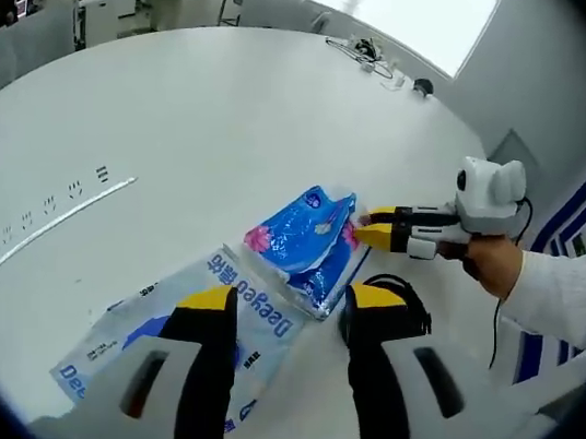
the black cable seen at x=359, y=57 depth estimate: 1044 mm
